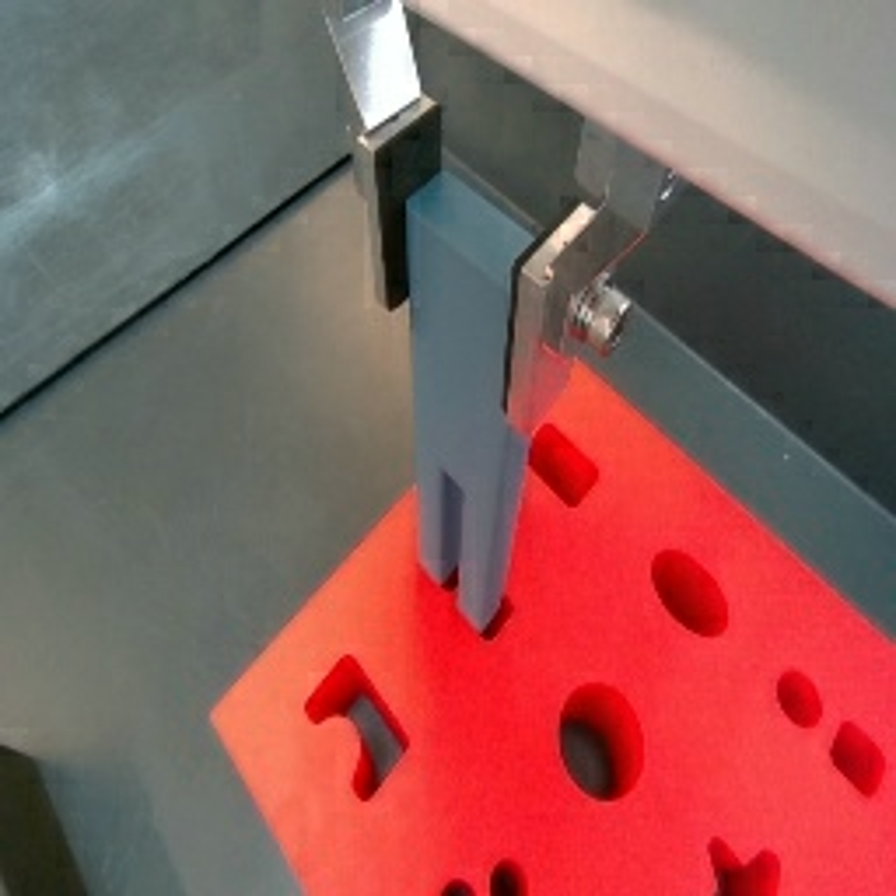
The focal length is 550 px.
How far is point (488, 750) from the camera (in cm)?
22.1
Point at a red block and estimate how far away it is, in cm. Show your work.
Position in the image: (733, 715)
Edges: (285, 631), (876, 631)
Span in pixels = 876 - 285 = 591 px
True span ≈ 26.2 cm
Depth = focal length · true span / span in pixels = 550 · 26.2 / 591 = 24.4 cm
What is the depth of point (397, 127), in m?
0.125
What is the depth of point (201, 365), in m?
0.373
